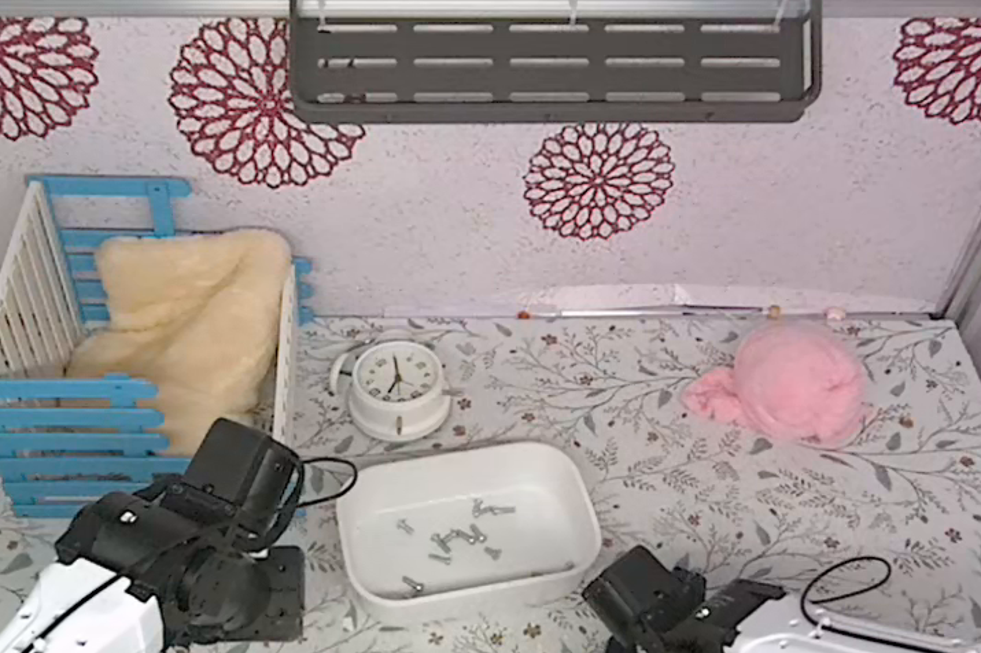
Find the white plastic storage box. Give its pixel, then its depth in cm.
(424, 534), 104.2 cm
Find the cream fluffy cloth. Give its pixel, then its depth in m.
(198, 316), 1.111 m
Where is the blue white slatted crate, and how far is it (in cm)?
(47, 428), 109.8 cm
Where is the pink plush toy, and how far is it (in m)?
(796, 379), 1.073 m
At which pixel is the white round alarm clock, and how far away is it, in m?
(391, 388), 1.116 m
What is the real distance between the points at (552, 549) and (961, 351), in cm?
57.5
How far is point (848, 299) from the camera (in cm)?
128.0
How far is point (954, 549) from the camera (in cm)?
103.6
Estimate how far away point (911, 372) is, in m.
1.187
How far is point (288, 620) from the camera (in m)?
0.724
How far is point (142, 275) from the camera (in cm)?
112.7
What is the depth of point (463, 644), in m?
0.968
